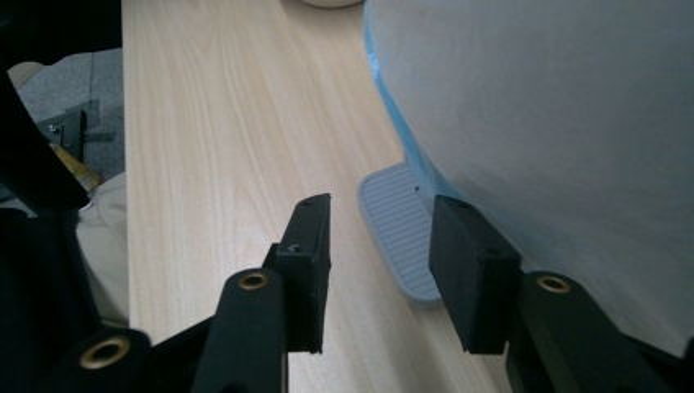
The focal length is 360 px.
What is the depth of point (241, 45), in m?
0.290
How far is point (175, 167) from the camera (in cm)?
22.9
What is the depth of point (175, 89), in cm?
26.9
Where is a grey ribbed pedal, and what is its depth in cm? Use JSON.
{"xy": [396, 215], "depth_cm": 16.2}
